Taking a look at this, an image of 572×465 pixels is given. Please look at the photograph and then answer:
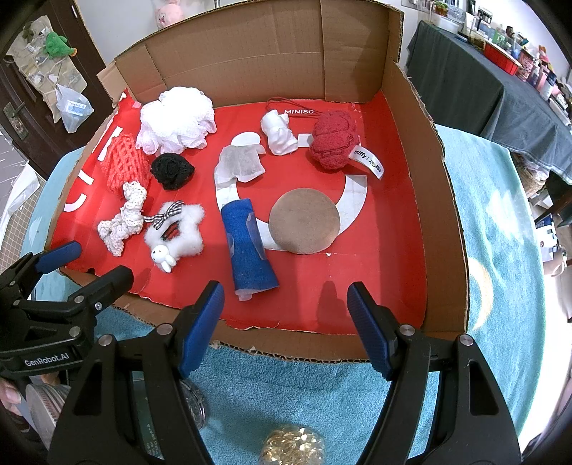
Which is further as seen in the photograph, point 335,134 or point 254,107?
point 254,107

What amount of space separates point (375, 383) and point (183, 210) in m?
0.20

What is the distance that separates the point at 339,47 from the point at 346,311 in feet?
0.81

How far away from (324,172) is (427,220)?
0.336 ft

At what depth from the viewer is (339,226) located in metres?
0.16

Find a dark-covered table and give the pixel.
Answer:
(476, 79)

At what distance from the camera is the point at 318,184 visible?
0.19m

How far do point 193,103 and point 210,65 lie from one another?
0.227 ft

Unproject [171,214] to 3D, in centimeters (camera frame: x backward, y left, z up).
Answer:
(-17.3, 9.7, 1.2)

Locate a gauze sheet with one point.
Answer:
(240, 163)

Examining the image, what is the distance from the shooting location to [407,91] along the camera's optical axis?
0.13m

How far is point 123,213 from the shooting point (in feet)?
0.56

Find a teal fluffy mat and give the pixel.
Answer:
[501,222]

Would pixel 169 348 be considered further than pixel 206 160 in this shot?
No

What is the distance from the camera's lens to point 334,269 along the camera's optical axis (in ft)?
0.51

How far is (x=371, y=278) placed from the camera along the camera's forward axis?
0.15m

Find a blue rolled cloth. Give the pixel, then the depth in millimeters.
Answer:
[247,247], 152 millimeters

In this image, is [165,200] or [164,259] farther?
[165,200]

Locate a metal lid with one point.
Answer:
(39, 404)

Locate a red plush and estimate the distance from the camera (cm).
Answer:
(333, 140), 17.5 cm

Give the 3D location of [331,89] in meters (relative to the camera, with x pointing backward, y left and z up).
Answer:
(-0.219, -0.056, 0.164)

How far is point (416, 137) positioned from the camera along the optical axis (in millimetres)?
131

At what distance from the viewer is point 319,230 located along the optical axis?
0.16m
